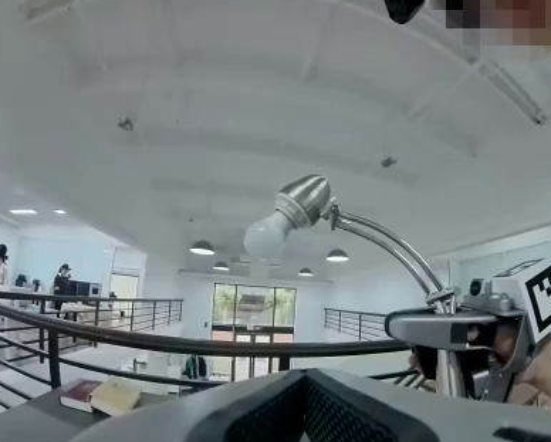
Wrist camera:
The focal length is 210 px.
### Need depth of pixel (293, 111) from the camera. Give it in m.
It's about 2.971 meters away.

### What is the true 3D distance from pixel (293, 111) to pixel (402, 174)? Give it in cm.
236.5 centimeters or so.

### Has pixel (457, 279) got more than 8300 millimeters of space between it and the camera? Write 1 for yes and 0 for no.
0

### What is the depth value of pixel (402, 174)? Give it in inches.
The camera is 147.4 inches from pixel (402, 174).

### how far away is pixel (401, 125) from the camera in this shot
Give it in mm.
2795 millimeters from the camera.

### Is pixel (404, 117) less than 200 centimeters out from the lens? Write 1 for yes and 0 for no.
0

